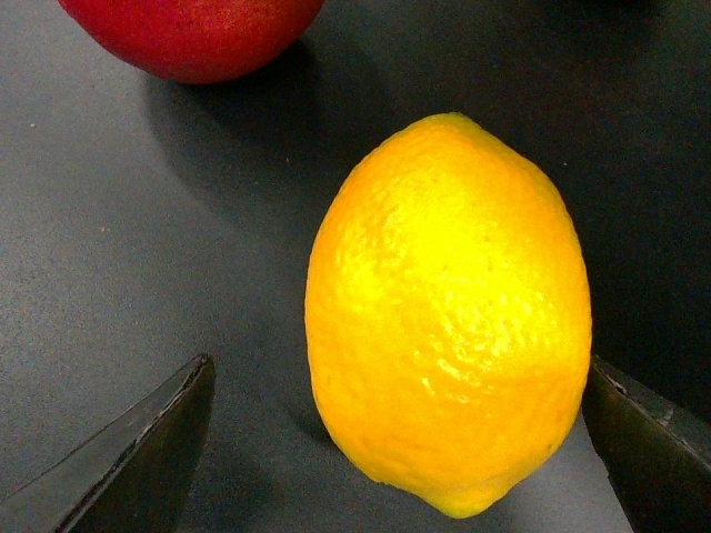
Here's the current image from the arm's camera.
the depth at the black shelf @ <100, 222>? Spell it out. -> Fifteen centimetres.
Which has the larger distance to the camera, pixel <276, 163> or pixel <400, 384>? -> Pixel <276, 163>.
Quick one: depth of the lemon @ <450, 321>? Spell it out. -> Eight centimetres.
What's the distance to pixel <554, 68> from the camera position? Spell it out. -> Eighteen centimetres.
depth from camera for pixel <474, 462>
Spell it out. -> Eight centimetres.
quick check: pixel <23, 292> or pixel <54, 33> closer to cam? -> Pixel <23, 292>.
